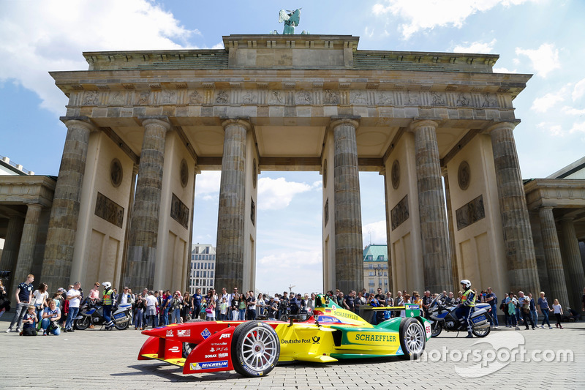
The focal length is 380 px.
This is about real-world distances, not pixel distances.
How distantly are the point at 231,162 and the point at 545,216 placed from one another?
66.5 feet

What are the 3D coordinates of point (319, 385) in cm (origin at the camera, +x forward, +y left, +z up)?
(519, -36, -260)

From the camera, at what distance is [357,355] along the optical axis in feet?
23.9

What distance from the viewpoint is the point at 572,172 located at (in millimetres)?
34562

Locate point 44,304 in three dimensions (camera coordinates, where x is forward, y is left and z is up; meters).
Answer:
(13.20, 8.62, -3.81)

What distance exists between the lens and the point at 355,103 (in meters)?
24.9

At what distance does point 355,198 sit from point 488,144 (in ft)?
35.4

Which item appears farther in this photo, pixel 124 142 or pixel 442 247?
pixel 124 142

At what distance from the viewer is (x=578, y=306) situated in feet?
86.5

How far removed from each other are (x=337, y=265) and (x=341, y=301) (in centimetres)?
402

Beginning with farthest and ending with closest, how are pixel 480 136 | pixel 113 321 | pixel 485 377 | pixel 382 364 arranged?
pixel 480 136 > pixel 113 321 > pixel 382 364 > pixel 485 377

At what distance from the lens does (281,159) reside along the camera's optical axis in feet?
112

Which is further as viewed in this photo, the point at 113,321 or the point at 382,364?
the point at 113,321

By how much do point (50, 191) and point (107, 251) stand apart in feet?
18.1

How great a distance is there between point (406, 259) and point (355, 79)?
12.9m

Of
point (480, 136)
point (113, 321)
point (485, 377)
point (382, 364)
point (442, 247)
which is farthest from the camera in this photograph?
point (480, 136)

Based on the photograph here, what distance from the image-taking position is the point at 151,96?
25.2m

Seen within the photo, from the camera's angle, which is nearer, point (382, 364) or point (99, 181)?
point (382, 364)

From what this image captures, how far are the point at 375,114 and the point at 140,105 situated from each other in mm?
15395

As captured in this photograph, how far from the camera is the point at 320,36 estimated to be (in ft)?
86.6

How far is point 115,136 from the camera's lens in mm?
27734

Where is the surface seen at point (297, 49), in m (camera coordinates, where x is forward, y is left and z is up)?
(26.86, -0.39, 10.28)

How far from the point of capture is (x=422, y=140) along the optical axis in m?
24.5
